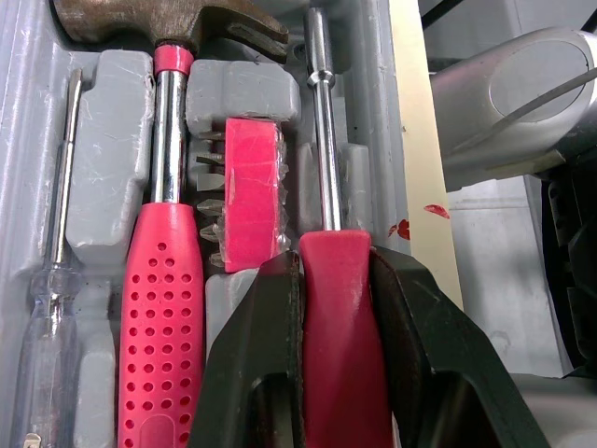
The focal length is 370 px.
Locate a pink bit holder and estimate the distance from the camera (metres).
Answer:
(254, 200), 0.107 metres

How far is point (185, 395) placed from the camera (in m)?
0.095

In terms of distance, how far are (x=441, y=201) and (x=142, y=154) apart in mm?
104

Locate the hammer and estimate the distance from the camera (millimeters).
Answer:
[163,281], 98 millimeters

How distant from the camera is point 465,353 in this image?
61mm

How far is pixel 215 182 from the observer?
0.357 ft

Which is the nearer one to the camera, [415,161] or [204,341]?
[204,341]

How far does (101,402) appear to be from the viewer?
0.096 m

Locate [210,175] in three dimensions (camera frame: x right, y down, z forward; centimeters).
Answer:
(-2.9, -1.5, 10.9)

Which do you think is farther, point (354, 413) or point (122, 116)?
point (122, 116)

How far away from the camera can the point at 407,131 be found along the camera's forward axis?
0.135 metres

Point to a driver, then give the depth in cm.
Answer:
(336,327), 8.1 cm

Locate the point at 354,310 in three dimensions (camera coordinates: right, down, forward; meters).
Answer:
(0.011, 0.019, 0.082)

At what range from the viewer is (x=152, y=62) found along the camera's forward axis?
0.114m

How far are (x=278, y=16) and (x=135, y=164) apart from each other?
0.073 m

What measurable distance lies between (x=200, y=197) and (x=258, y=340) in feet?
0.200

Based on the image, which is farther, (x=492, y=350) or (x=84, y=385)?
(x=84, y=385)

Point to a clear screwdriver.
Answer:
[47,281]

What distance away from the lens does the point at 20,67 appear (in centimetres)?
10.5

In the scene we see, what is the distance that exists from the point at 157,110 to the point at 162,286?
54mm

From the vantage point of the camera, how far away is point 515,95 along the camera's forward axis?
234 millimetres
